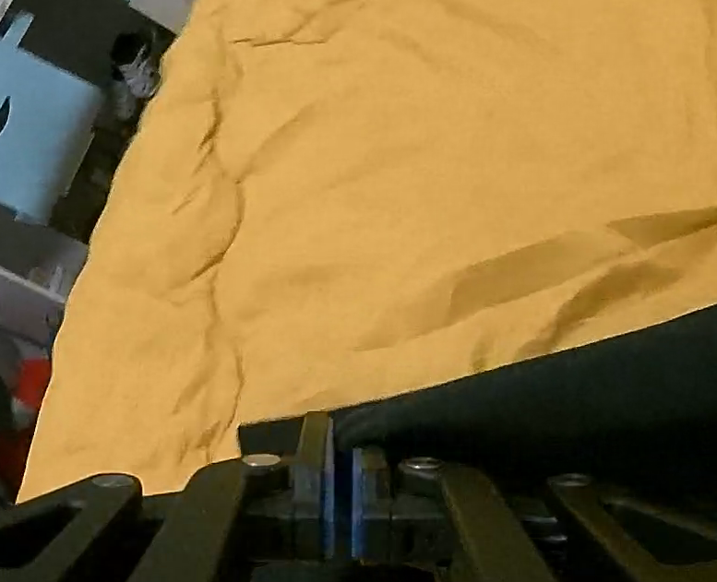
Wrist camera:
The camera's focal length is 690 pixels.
Taking depth into account, what's the distance between point x=264, y=223 and point x=632, y=50? Tell me briefly.
=> Somewhere around 21.8 centimeters.
So how far away from us is point x=259, y=216 in this picture? Tell me briefly.
=> About 39.6 centimeters.
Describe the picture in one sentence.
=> A dark gripper with its jaws nearly closed is in front of a wrinkled yellow-orange cloth, with a black area at the lower right and a cluttered background at the left.
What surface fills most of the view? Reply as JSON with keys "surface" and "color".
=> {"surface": "wrinkled cloth", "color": "yellow-orange"}
Straight-line distance, point x=427, y=227 to the yellow-orange bed sheet at x=576, y=23? Tell me briefly.
=> Just about 11.7 centimeters.
Determine whether the yellow-orange bed sheet at x=576, y=23 or point x=264, y=223 is closer to the camera. Tell me briefly.
=> the yellow-orange bed sheet at x=576, y=23
